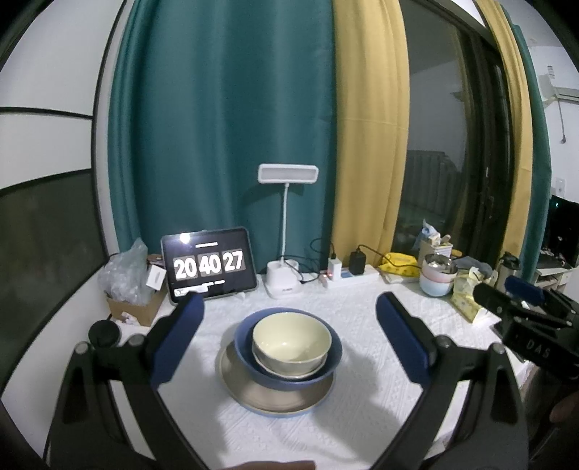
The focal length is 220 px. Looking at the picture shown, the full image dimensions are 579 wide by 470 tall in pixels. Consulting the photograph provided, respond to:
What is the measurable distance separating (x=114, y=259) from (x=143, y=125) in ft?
1.150

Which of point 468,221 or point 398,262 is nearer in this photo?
point 398,262

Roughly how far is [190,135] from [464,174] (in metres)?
1.531

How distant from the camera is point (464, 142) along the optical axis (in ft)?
3.286

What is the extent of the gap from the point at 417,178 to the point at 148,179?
4.468 feet

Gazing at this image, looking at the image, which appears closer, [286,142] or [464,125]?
[286,142]

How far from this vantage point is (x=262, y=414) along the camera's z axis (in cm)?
23.9

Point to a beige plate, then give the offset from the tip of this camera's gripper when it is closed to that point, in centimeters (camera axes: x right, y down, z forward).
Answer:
(253, 392), offset (-5.6, 22.8, 16.5)

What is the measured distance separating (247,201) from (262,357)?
1.417 ft

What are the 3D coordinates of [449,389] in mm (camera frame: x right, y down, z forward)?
(52, 51, 44)

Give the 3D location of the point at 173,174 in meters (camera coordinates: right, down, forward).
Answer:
(-0.308, -0.159, 0.527)

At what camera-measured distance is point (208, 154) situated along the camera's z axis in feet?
1.799

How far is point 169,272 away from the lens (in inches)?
19.67

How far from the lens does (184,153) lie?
1.692 ft

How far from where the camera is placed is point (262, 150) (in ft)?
1.835

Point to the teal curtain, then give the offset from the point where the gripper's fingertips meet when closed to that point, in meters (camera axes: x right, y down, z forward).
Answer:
(224, 127), offset (-0.171, -0.324, 0.406)

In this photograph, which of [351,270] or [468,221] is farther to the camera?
[468,221]

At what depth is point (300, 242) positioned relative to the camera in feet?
2.215

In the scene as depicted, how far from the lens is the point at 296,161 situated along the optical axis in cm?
59.4
